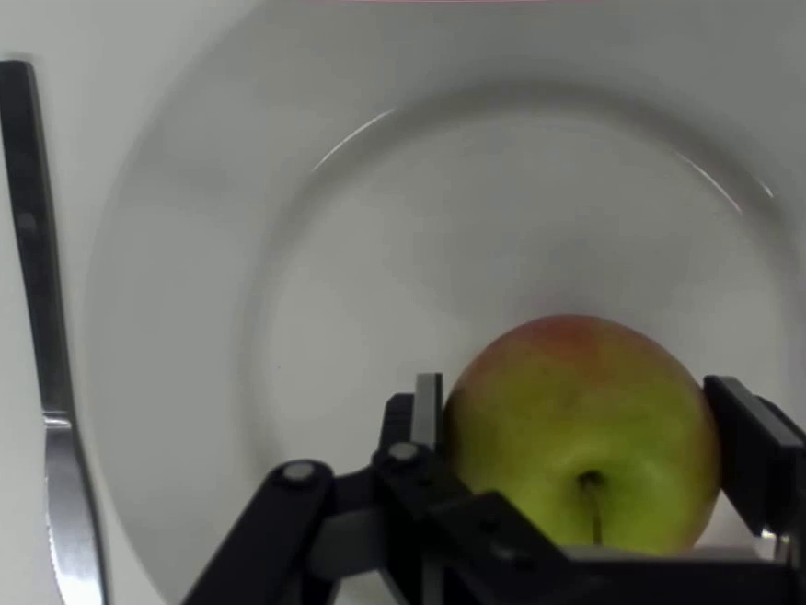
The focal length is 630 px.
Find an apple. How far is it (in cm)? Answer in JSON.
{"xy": [578, 413], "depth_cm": 13.7}
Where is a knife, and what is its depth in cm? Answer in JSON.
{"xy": [74, 544], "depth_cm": 21.9}
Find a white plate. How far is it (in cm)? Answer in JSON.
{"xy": [426, 173], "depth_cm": 19.2}
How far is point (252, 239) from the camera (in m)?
0.198
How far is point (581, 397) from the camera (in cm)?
13.8
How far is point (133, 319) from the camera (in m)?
0.201
